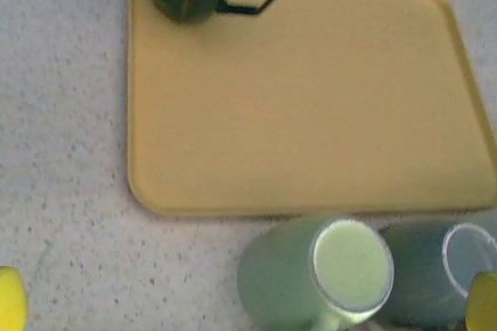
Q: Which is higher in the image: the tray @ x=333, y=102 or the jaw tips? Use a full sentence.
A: In the image, the tray @ x=333, y=102 appears higher than the jaw tips.
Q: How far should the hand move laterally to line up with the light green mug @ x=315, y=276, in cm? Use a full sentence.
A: To be in line with the light green mug @ x=315, y=276, the fingertips should slide 4.1 cm to the right.
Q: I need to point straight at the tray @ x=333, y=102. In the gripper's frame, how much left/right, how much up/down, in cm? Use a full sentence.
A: The sideways and vertical offset from the gripper's axis to the tray @ x=333, y=102 is 8.6 cm to the right and 10.0 cm down.
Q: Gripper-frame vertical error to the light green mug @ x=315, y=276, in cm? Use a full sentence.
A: The gripper's vertical error to the light green mug @ x=315, y=276, expressed in its own frame, is 11.9 cm down.
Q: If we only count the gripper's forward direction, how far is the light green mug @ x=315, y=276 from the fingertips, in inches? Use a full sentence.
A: The forward offset of the light green mug @ x=315, y=276 from the gripper's fingertips along the approach axis is 4.9 in.
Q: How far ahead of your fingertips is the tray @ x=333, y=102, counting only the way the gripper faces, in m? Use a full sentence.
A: The approach-axis offset between the TCP and the tray @ x=333, y=102 is 0.335 m.
